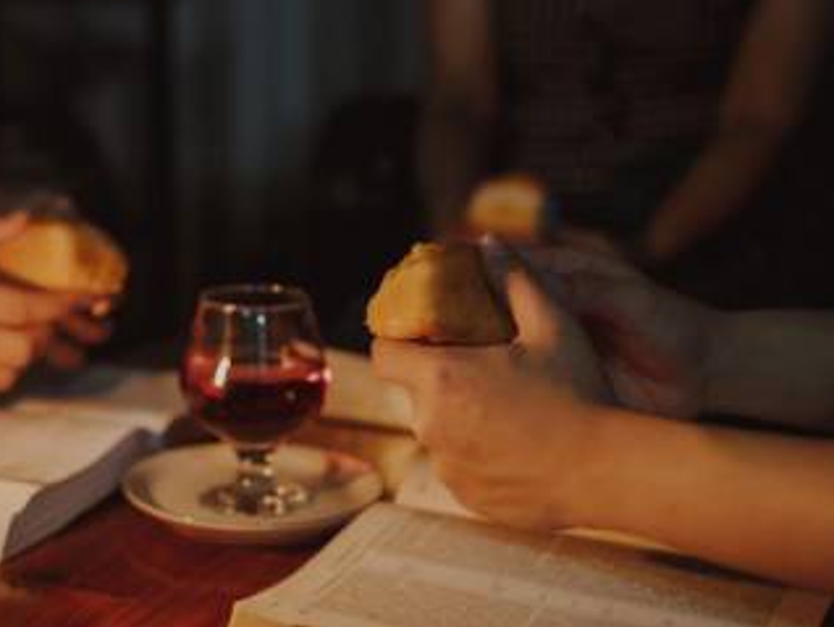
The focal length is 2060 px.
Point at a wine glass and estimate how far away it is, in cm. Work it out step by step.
Position in the image: (255, 386)
Edge pixels: (253, 284), (260, 515)
Size in pixels = sqrt((260 - 253)**2 + (515 - 284)**2) = 231 px
Actual size ~ 12.3 cm
Depth = focal length * actual size / size in pixels = 2060 * 12.3 / 231 = 109.7 cm
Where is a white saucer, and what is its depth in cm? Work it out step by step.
Position in the image: (218, 468)
Edge pixels: (124, 491), (381, 491)
Size in pixels = 381 - 124 = 257 px
Actual size ~ 14.2 cm
Depth = focal length * actual size / size in pixels = 2060 * 14.2 / 257 = 113.8 cm
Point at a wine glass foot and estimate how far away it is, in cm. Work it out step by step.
Position in the image: (258, 499)
Edge pixels: (203, 502), (308, 497)
Size in pixels = sqrt((308 - 203)**2 + (502 - 497)**2) = 105 px
Actual size ~ 5.7 cm
Depth = focal length * actual size / size in pixels = 2060 * 5.7 / 105 = 111.8 cm
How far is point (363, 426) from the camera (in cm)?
126.5
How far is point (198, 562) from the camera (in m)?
1.068
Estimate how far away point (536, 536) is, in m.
1.045
